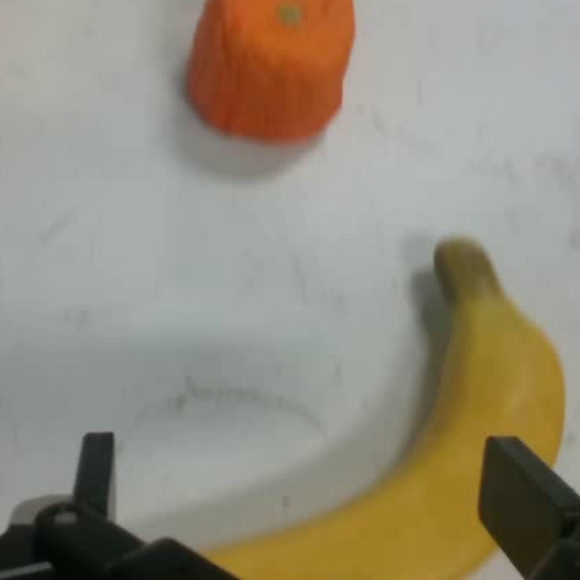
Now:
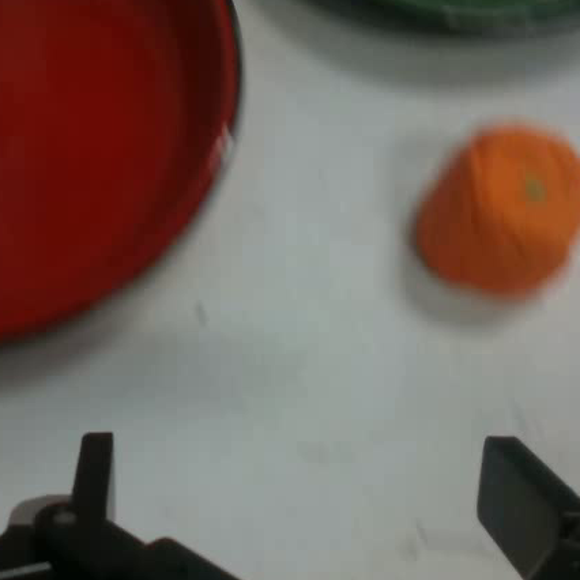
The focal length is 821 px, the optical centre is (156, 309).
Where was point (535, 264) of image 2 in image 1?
[300, 102]
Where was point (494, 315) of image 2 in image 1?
[270, 166]
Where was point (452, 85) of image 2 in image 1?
out of view
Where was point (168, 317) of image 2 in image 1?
out of view
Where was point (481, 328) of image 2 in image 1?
[255, 181]
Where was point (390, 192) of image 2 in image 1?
[160, 35]
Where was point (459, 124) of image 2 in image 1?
out of view
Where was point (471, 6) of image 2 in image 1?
out of view
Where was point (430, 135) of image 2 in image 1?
out of view
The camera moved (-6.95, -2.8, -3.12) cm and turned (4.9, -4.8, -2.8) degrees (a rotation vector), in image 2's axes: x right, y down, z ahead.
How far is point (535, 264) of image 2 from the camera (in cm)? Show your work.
Same point in image 1: (300, 102)
Lens distortion: small
Corrected for the turn = (300, 102) rotated by (-4.9, 4.8, 2.8) degrees = (377, 181)
Parallax in x = 377 - 535 = -158 px
Pixels from centre = 377 - 156 = 221 px
Depth = (focal length * move right - pixels from centre * move ahead) / parallax = (821 * (-6.95) - 221 * (-3.12)) / (-158) = (-5705.95 - (-689.52)) / (-158) = -5016.43 / (-158) = 31.7 cm
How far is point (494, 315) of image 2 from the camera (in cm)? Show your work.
Same point in image 1: (270, 166)
Lens distortion: small
Corrected for the turn = (270, 166) rotated by (-4.9, 4.8, 2.8) degrees = (345, 243)
Parallax in x = 345 - 494 = -149 px
Pixels from centre = 345 - 156 = 189 px
Depth = (focal length * move right - pixels from centre * move ahead) / parallax = (821 * (-6.95) - 189 * (-3.12)) / (-149) = (-5705.95 - (-589.68)) / (-149) = -5116.27 / (-149) = 34.3 cm
